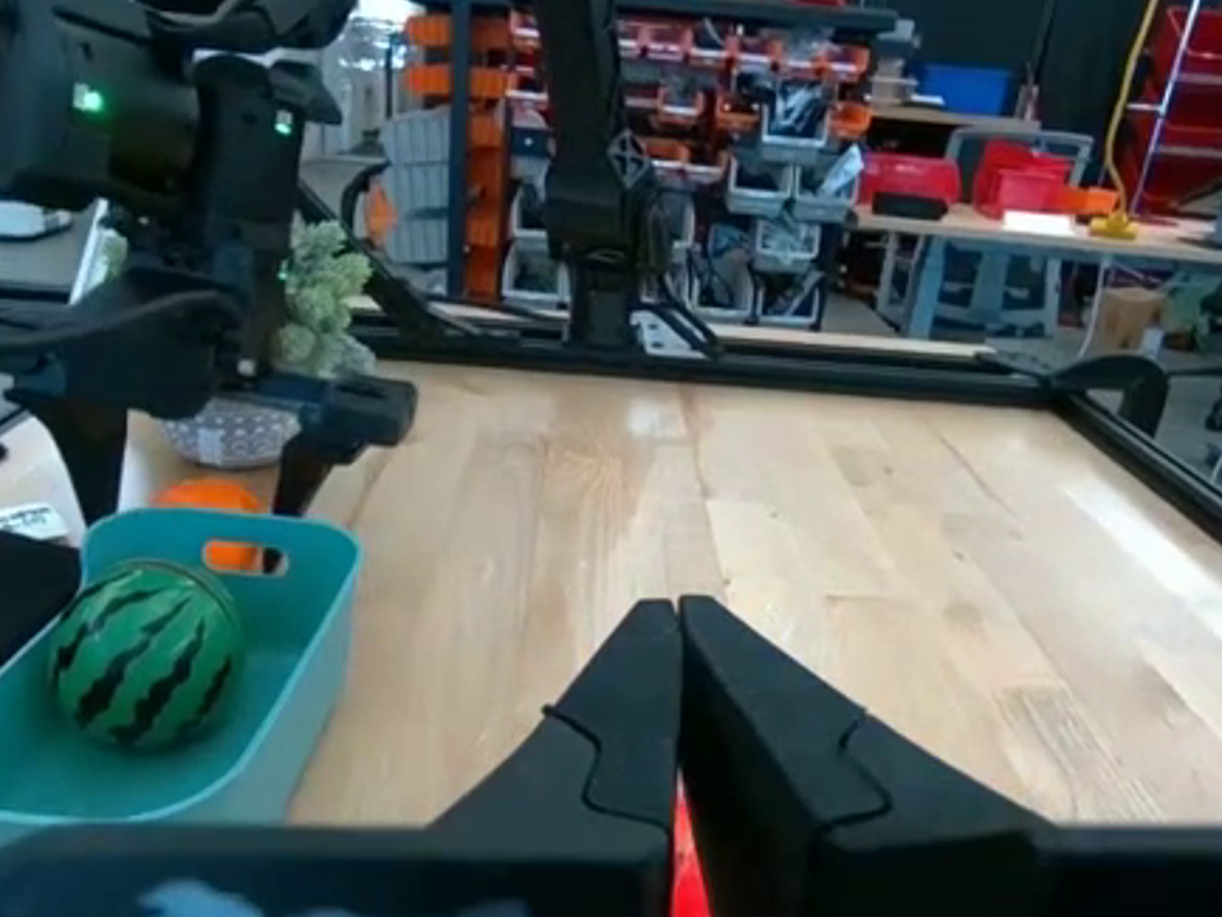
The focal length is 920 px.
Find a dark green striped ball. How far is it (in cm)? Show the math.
Location: (145, 656)
Endpoints: (144, 750), (156, 558)
Size in pixels = √((156 - 144)² + (750 - 558)²) = 192 px
True size ≈ 6.1 cm
Distance from the camera = focal length · true size / size in pixels = 920 · 6.1 / 192 = 29.2 cm
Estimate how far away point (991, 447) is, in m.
0.63
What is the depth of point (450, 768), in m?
0.31
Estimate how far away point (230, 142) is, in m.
0.35
